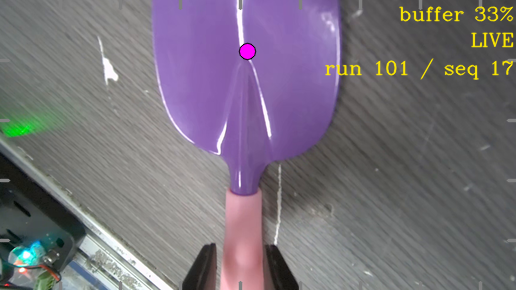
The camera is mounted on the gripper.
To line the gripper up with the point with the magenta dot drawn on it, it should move 0.00 meters to the right and 0.08 meters up.
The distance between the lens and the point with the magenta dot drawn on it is 0.08 meters.
